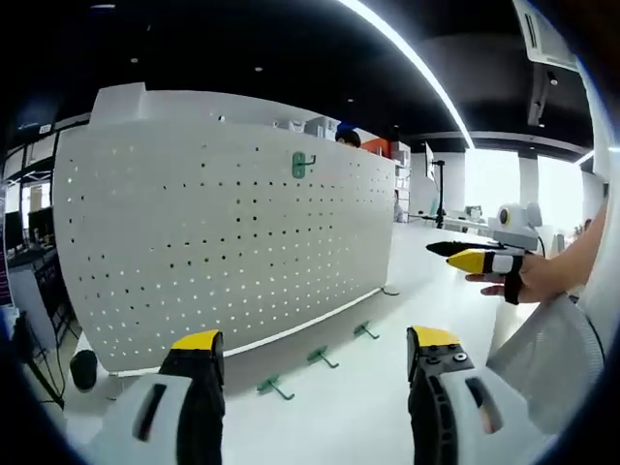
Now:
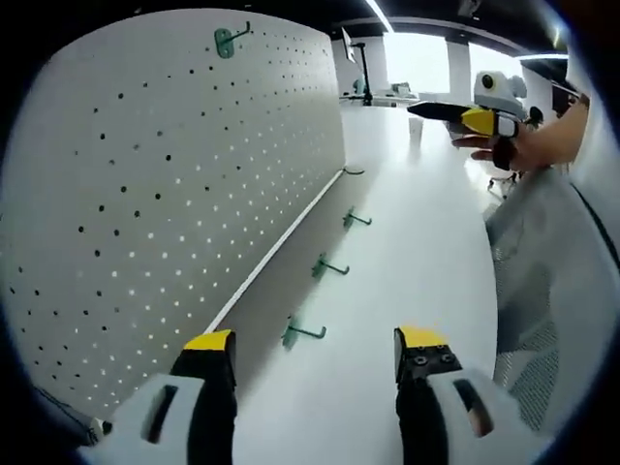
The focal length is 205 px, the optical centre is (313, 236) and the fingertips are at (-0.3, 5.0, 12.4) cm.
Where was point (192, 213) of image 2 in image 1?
[241, 278]
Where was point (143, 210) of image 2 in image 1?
[210, 260]
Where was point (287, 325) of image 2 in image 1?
[267, 379]
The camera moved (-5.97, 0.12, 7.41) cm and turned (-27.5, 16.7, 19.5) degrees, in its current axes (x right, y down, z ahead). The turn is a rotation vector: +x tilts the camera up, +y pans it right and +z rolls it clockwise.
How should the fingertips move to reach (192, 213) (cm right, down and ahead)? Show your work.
Match in image 1: (241, 278)
Lens distortion: too large to triangulate
Depth by eye ≈ 18.3 cm
Right of the camera ≈ -12.4 cm
Down from the camera ≈ -2.4 cm
From the fingertips = (right, down, depth) - fingertips = (-12.4, -2.4, 18.3) - (-0.3, 5.0, 12.4) = (-12.1, -7.4, 5.9) cm
Between the fingers? no
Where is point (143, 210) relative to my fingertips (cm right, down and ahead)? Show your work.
Match in image 1: (210, 260)
Lens distortion: too large to triangulate
Depth by eye ≈ 13.3 cm
Right of the camera ≈ -14.8 cm
Down from the camera ≈ -2.3 cm
From the fingertips = (right, down, depth) - fingertips = (-14.8, -2.3, 13.3) - (-0.3, 5.0, 12.4) = (-14.5, -7.3, 0.9) cm
Between the fingers? no
